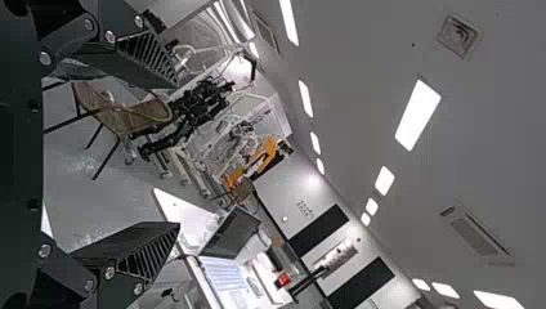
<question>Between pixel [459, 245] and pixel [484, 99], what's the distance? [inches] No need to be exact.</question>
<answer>114 in</answer>
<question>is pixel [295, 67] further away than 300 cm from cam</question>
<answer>yes</answer>
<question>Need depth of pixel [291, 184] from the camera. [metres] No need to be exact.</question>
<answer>8.44 m</answer>
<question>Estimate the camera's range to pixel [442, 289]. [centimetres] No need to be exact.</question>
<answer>622 cm</answer>
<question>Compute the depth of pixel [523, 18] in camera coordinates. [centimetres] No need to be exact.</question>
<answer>154 cm</answer>
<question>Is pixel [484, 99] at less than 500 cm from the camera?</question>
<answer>yes</answer>
